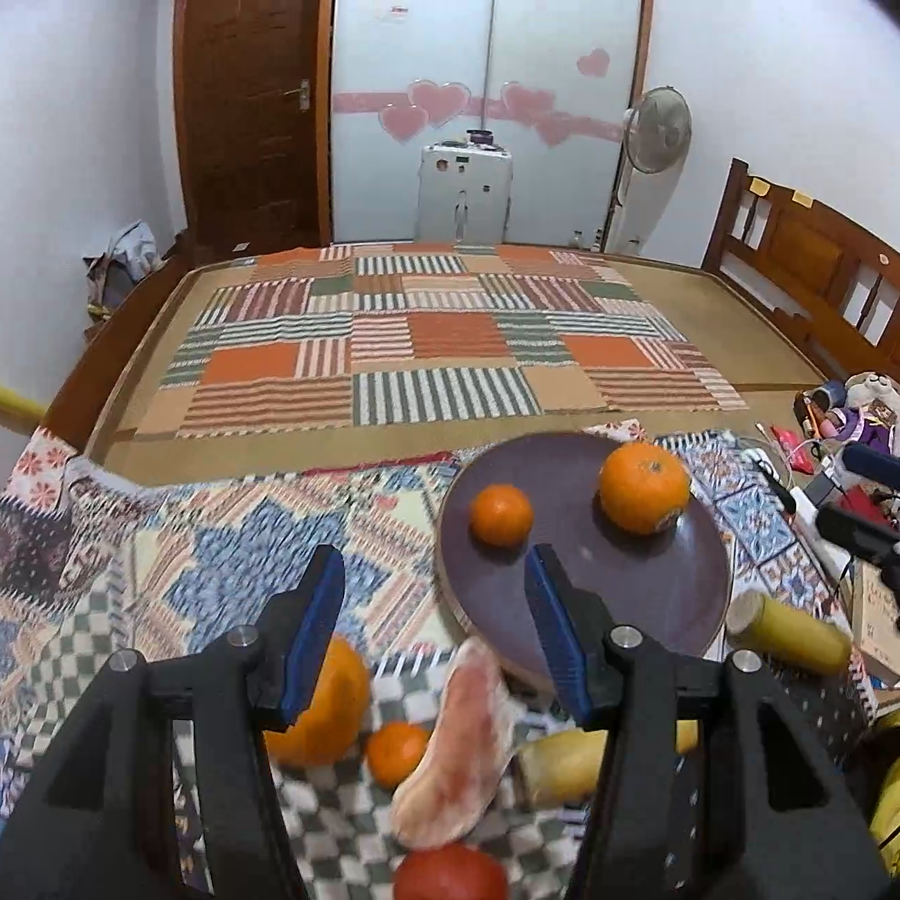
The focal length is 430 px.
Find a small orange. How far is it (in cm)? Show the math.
Position in the image: (502, 517)
Edges: (469, 515), (533, 515)
Apparent span = 533 - 469 = 64 px
Physical span: about 3.7 cm
Distance = focal length * physical span / apparent span = 430 * 3.7 / 64 = 24.9 cm
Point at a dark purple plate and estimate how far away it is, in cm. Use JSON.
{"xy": [664, 586], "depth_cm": 23.3}
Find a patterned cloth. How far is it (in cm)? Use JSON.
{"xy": [364, 332], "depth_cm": 78.8}
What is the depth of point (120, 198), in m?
1.341
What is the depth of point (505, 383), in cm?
70.0
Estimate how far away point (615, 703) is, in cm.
5.9
